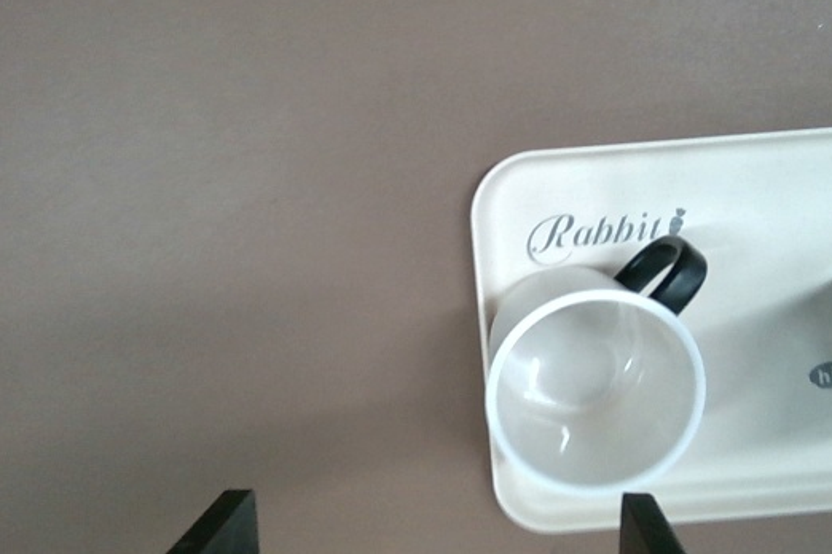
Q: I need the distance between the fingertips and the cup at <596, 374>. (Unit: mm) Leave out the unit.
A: 201
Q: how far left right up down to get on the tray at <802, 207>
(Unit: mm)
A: 186 to the right, then 94 up
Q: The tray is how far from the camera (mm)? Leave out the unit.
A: 332
